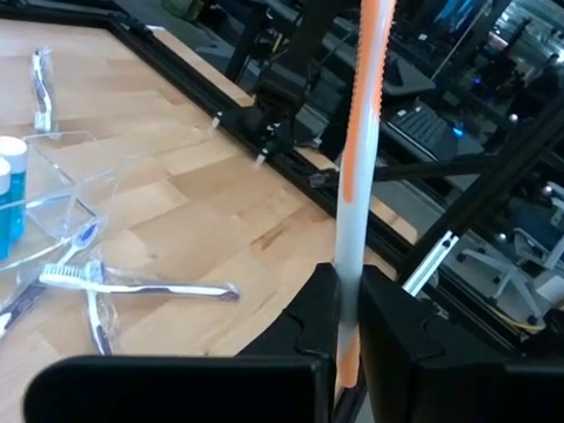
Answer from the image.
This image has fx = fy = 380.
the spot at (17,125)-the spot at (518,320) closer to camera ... The spot at (17,125).
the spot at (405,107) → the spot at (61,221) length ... 103.0 centimeters.
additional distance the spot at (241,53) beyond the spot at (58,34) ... 166.3 centimeters.
